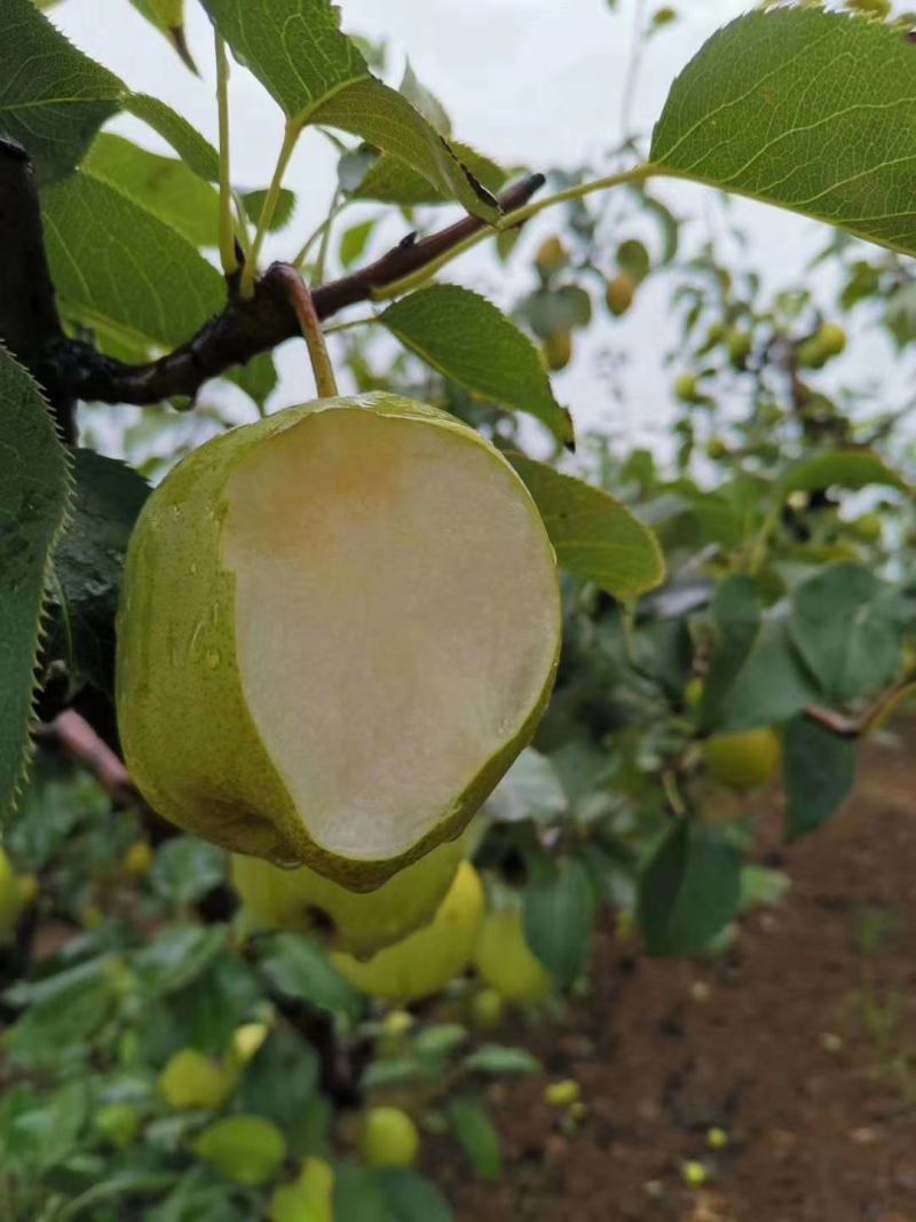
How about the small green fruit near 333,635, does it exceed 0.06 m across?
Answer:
yes
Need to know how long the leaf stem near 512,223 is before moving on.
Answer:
0.05 m
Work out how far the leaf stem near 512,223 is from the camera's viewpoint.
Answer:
0.28 m
